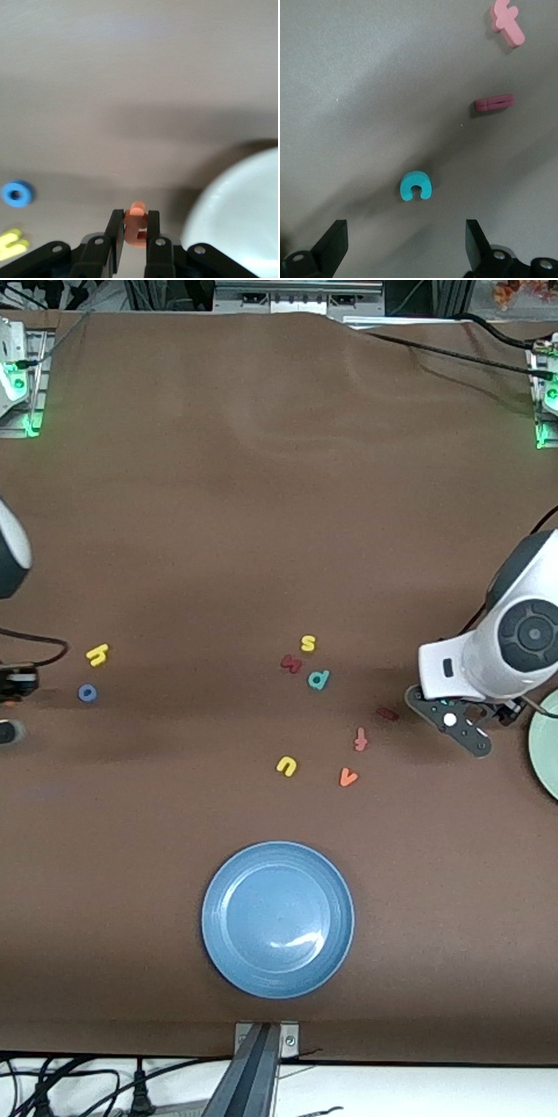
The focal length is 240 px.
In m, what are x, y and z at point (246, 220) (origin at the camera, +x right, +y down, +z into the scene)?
(0.103, 0.078, 0.218)

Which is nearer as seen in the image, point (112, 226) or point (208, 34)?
point (112, 226)

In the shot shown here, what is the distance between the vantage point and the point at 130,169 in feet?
0.69

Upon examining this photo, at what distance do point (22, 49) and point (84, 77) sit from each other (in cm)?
5.1

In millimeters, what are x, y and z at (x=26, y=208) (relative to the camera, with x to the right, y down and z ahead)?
(-106, 66, 226)

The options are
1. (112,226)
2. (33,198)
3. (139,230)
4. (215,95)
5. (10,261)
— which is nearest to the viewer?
(112,226)

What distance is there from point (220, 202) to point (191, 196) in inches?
1.03

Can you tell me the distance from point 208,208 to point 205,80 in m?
0.11

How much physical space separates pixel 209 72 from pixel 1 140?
0.18 m

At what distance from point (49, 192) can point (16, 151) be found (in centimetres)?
4.7

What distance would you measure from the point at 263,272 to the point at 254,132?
0.15 meters

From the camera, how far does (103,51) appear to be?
7.25 inches

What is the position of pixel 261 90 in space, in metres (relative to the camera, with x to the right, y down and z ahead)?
(0.101, -0.040, 0.187)

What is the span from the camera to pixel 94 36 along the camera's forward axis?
181 millimetres

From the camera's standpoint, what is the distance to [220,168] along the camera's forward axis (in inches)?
8.17

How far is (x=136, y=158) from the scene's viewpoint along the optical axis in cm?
20.8

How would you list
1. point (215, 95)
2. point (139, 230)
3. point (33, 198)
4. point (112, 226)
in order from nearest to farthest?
point (112, 226), point (139, 230), point (215, 95), point (33, 198)

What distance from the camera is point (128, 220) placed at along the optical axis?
0.15 m

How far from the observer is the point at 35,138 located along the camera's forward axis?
206 millimetres

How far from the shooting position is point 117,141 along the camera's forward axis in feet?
0.67

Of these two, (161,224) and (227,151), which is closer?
(227,151)

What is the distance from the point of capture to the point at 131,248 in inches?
9.25

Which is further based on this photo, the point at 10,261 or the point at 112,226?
the point at 10,261
